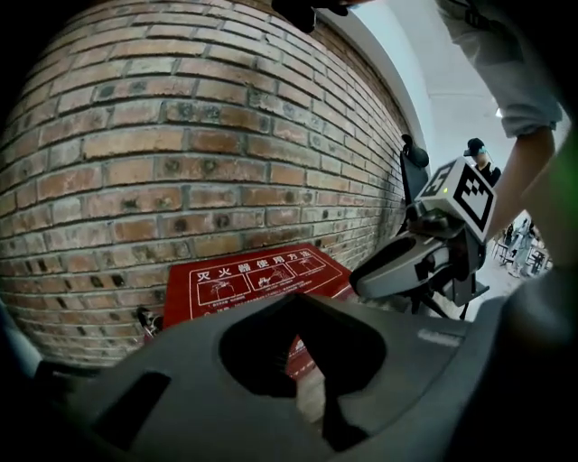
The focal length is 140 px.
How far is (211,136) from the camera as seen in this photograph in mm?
229

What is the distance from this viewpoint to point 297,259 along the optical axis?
1.038ft

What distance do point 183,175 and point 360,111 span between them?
28.16 inches

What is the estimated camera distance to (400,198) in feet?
3.514

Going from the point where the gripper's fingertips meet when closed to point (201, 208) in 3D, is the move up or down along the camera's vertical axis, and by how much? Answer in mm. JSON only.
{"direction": "up", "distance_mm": 97}

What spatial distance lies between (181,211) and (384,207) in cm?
108.3

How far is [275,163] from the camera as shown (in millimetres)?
330

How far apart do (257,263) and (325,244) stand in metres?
0.349

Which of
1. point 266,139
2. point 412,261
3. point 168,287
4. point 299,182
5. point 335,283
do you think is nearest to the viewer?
point 412,261

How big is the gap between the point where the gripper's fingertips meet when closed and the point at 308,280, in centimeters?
15.1

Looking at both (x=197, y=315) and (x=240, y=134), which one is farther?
(x=240, y=134)

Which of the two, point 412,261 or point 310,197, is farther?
point 310,197

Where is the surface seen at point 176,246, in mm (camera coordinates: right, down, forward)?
(-255, 40, 250)

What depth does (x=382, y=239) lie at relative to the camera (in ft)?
3.350

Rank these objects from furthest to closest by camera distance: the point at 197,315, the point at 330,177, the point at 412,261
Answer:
the point at 330,177 → the point at 197,315 → the point at 412,261

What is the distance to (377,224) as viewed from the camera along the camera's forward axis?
2.805ft

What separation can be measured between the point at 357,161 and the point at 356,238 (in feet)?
1.305

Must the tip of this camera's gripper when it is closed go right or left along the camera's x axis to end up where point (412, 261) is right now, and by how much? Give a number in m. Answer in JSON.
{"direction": "right", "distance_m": 0.108}

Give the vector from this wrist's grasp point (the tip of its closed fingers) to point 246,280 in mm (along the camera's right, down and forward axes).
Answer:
(-88, 39, 119)

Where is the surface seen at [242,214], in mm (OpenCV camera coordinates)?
(-118, -36, 322)

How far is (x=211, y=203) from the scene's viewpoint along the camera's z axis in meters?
0.273

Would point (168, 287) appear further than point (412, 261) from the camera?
Yes

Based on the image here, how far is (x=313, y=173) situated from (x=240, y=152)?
23.1cm

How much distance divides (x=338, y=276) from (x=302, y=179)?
286mm

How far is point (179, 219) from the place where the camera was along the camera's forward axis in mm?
241

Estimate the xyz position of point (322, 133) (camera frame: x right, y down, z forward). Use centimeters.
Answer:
(10.4, -31.0, 38.5)

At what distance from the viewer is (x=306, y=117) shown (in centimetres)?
33.5
